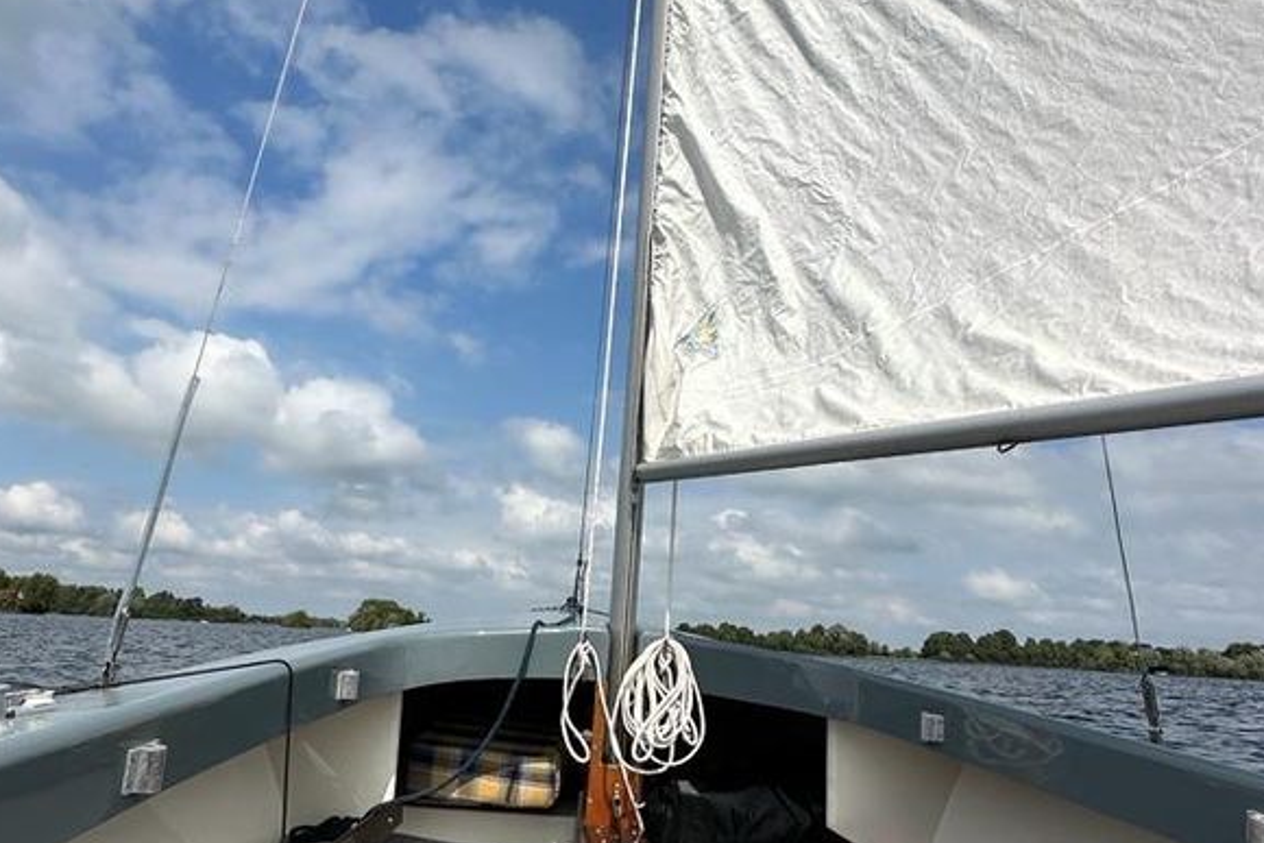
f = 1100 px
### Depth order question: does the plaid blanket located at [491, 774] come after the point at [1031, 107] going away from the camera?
Yes.

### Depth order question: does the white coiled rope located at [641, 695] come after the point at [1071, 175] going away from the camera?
Yes.

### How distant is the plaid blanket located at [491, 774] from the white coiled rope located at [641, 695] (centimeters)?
~82.8cm.

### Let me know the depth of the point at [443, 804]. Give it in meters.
~2.743m.

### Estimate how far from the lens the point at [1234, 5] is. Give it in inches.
~51.0in.

